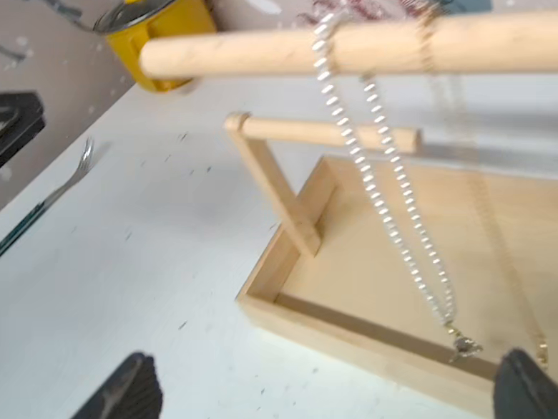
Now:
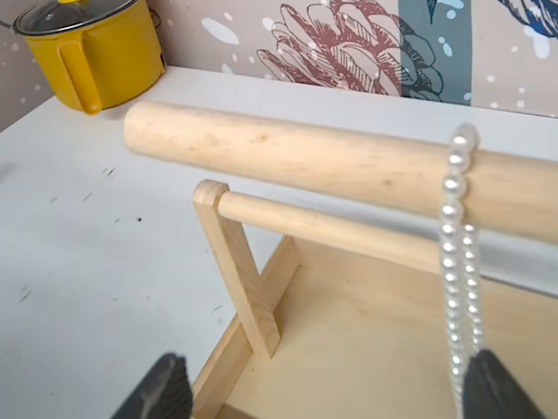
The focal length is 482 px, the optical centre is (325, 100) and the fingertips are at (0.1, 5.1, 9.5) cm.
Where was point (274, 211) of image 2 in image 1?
[284, 126]
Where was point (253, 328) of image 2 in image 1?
[295, 232]
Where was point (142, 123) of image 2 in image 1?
[149, 53]
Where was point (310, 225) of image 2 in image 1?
[311, 133]
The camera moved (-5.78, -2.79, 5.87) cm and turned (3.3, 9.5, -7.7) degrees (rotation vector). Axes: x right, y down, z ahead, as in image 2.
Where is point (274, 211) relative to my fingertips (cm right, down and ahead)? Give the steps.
In image 1: (284, 126)
Lens distortion: small
Corrected for the turn = (284, 126) rotated by (-3.3, -9.5, 7.7) degrees = (196, 144)
Disparity in x = 196 − 274 = -78 px
Pixels from centre = 196 − 325 = -129 px
Depth = (focal length × move right − pixels from centre × move ahead) / disparity = (482 × (-5.78) − (-129) × 5.87) / (-78) = (-2785.96 − (-757.23)) / (-78) = -2028.73 / (-78) = 26.0 cm
Right of the camera ≈ -2.8 cm
Down from the camera ≈ 5.6 cm
From the fingertips = (right, down, depth) − fingertips = (-2.8, 5.6, 26.0) − (0.1, 5.1, 9.5) = (-2.9, 0.5, 16.5) cm
Is that point where the fingertips would close? no
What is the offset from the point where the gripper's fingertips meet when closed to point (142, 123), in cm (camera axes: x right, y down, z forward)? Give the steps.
In image 1: (149, 53)
Lens distortion: small
Corrected for the turn = (149, 53) rotated by (-3.3, -9.5, 7.7) degrees = (60, 48)
Disparity in x = 60 − 142 = -82 px
Pixels from centre = 60 − 325 = -265 px
Depth = (focal length × move right − pixels from centre × move ahead) / disparity = (482 × (-5.78) − (-265) × 5.87) / (-82) = (-2785.96 − (-1555.55)) / (-82) = -1230.41 / (-82) = 15.0 cm
Right of the camera = (x − centre x) × depth / focal length = (142 − 325) × 15.0 / 482 = -5.7 cm
Down from the camera = (y − centre y) × depth / focal length = (123 − 100) × 15.0 / 482 = 0.7 cm
From the fingertips = (right, down, depth) − fingertips = (-5.7, 0.7, 15.0) − (0.1, 5.1, 9.5) = (-5.8, -4.4, 5.5) cm
Is that point where the fingertips would close? no
